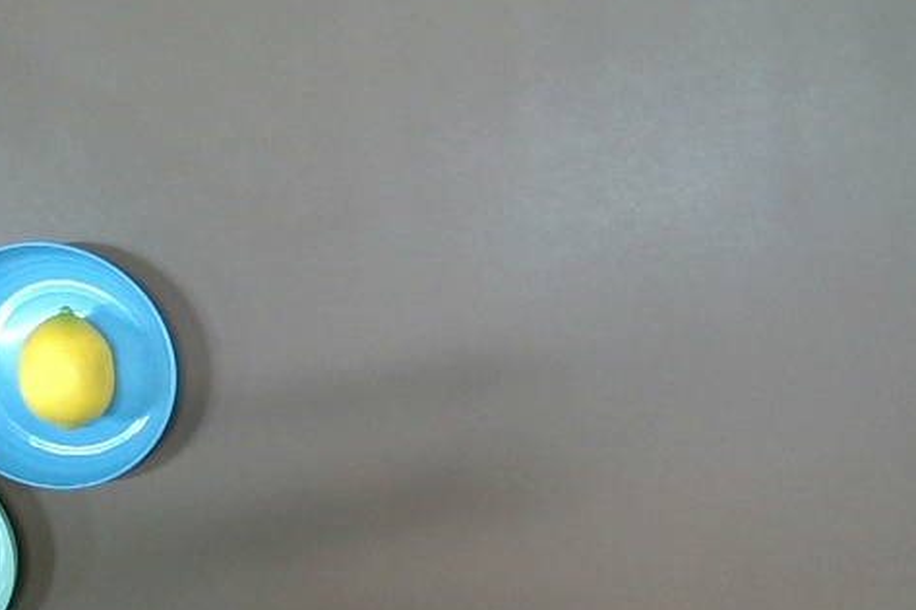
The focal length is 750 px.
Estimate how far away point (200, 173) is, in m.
0.591
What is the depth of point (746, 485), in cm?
63.8
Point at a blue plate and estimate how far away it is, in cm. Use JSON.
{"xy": [12, 287], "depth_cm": 59.4}
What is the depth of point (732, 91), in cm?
58.5
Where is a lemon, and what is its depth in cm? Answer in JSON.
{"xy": [66, 357], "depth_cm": 55.5}
